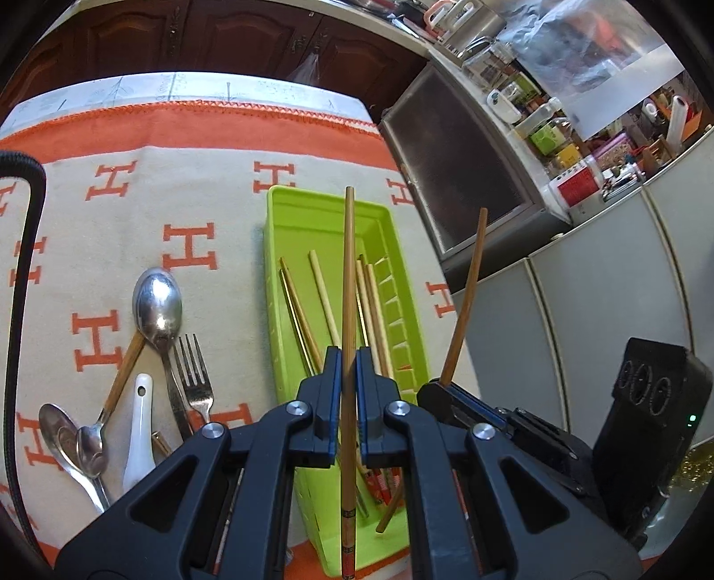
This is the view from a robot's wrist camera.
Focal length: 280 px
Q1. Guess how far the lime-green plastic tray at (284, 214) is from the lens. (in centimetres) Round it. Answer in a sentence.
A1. The camera is separated from the lime-green plastic tray at (284, 214) by 23 cm.

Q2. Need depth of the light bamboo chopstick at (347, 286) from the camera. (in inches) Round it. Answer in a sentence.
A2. The distance between the lens and the light bamboo chopstick at (347, 286) is 5 in.

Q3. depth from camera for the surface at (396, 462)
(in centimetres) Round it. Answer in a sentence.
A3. Relative to the camera, the surface at (396, 462) sits at a depth of 7 cm.

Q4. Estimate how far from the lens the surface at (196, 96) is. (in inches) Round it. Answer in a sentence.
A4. The distance from the camera to the surface at (196, 96) is 10 in.

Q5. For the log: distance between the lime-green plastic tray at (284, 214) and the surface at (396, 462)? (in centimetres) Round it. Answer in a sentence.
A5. From the lime-green plastic tray at (284, 214) to the surface at (396, 462) it is 21 cm.

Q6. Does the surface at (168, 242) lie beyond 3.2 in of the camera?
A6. Yep

